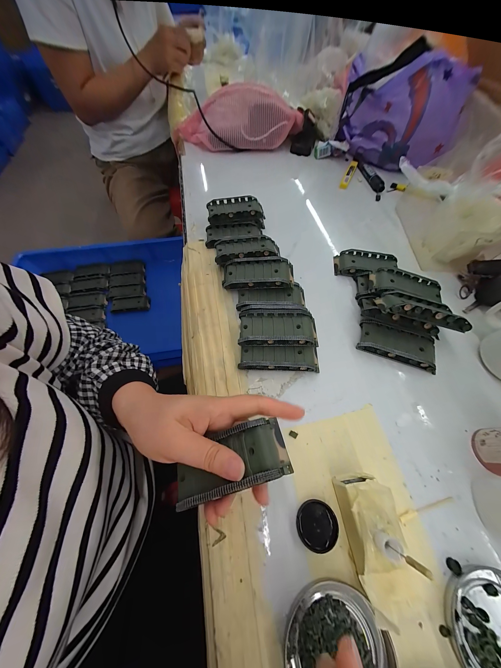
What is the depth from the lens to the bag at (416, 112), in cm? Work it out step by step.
Edge pixels: (423, 37), (364, 162)
Physical span across the view ~ 28.8 cm
Apparent span = sqrt((423 - 364)**2 + (162 - 37)**2) = 138 px
Focal length ~ 210 px
Depth = focal length * physical span / apparent span = 210 * 28.8 / 138 = 43.8 cm
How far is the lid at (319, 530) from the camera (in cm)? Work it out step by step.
Edge pixels: (317, 499), (317, 553)
Physical span across the view ~ 4.9 cm
Apparent span = 553 - 499 = 54 px
Depth = focal length * physical span / apparent span = 210 * 4.9 / 54 = 19.1 cm
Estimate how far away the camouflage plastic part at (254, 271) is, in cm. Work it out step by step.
Edge pixels: (223, 275), (292, 271)
Physical span across the view ~ 10.1 cm
Apparent span = sqrt((292 - 223)**2 + (275 - 271)**2) = 69 px
Depth = focal length * physical span / apparent span = 210 * 10.1 / 69 = 30.7 cm
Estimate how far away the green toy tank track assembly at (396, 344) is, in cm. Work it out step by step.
Edge pixels: (361, 333), (435, 358)
Physical span across the view ~ 10.1 cm
Apparent span = sqrt((435 - 361)**2 + (358 - 333)**2) = 78 px
Depth = focal length * physical span / apparent span = 210 * 10.1 / 78 = 27.2 cm
